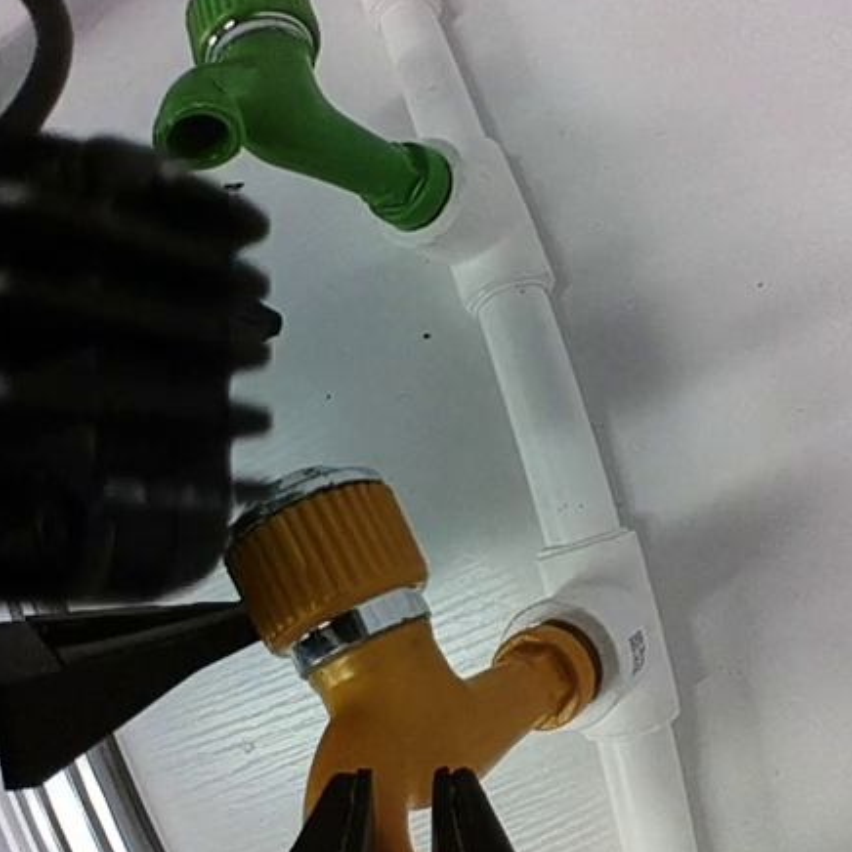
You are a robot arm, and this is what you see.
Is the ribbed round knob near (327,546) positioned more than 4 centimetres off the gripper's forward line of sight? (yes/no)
No.
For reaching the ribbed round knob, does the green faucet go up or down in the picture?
down
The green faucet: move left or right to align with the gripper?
right
